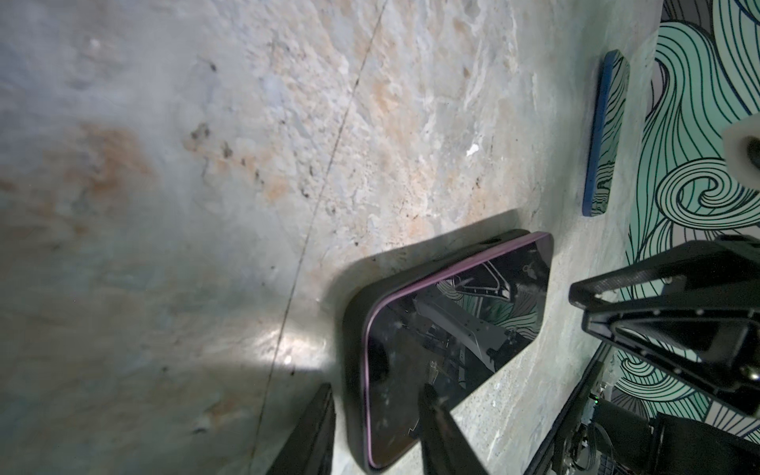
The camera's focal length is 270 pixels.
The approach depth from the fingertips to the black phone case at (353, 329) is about 9 mm.
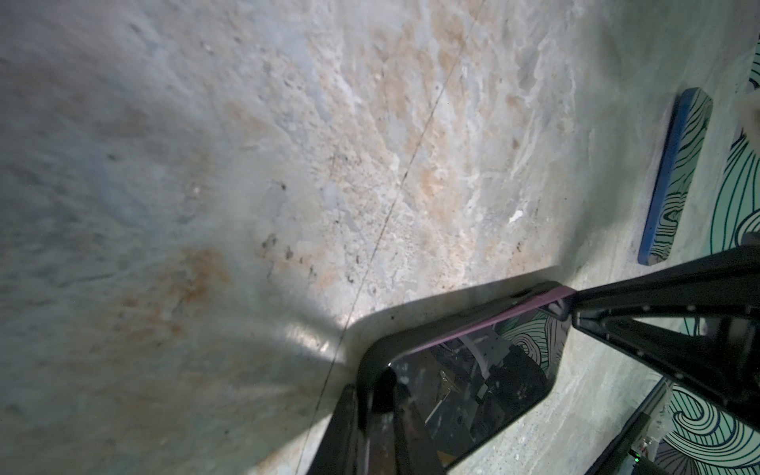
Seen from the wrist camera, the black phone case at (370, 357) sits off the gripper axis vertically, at 10 mm up.
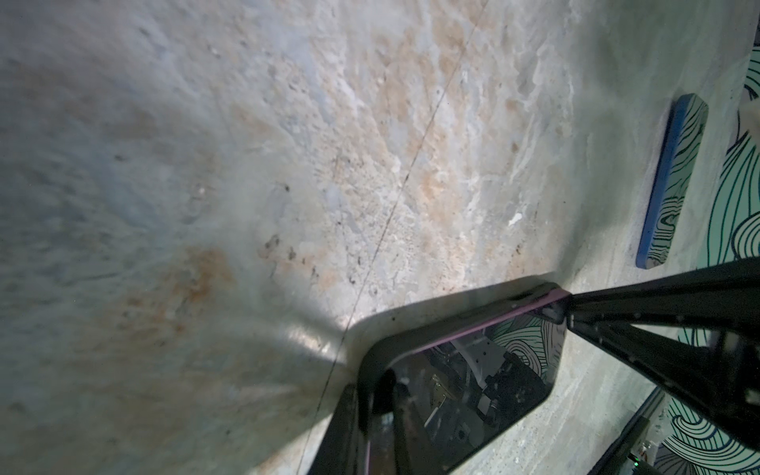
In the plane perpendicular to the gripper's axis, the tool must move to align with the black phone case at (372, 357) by 0 mm to the right and 10 mm up.
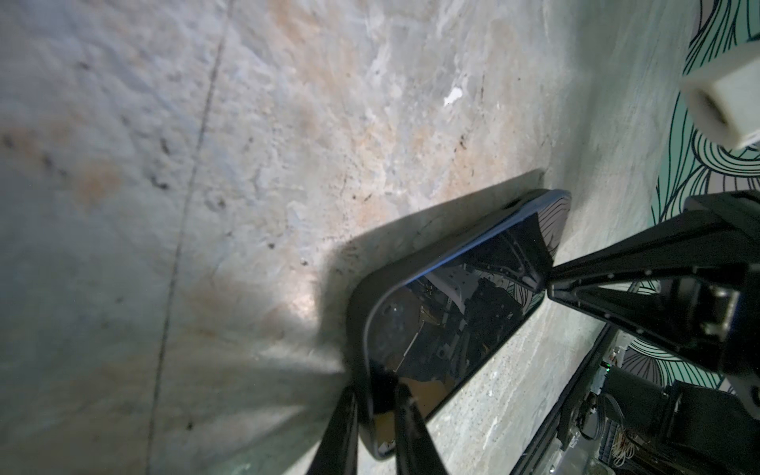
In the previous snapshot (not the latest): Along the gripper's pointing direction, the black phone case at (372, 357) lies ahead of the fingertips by 8 mm.
